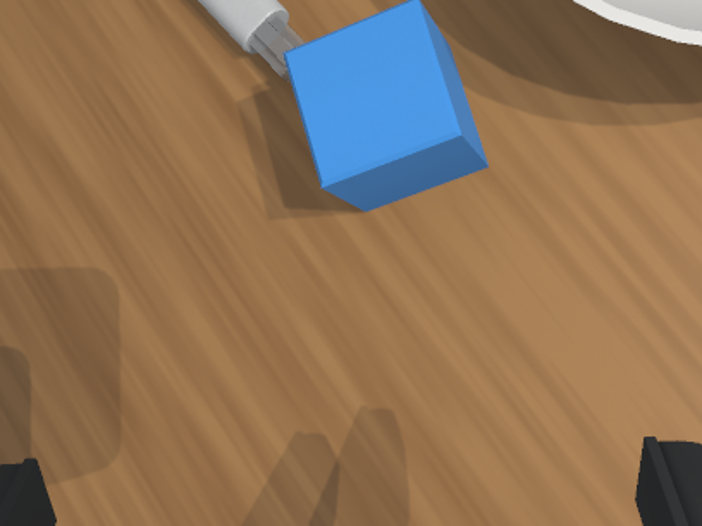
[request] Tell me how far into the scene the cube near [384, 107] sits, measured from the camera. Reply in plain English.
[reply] The cube near [384, 107] lies at roughly 8.7in from the camera.
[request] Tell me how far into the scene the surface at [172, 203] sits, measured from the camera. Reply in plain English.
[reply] The surface at [172, 203] lies at roughly 11.0in from the camera.
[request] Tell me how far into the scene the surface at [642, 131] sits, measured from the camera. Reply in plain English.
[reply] The surface at [642, 131] lies at roughly 9.2in from the camera.
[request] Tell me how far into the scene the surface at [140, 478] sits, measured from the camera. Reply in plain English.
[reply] The surface at [140, 478] lies at roughly 10.7in from the camera.
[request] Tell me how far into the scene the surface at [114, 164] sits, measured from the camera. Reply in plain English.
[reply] The surface at [114, 164] lies at roughly 11.3in from the camera.
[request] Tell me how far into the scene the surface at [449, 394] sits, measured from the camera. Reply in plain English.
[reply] The surface at [449, 394] lies at roughly 9.6in from the camera.
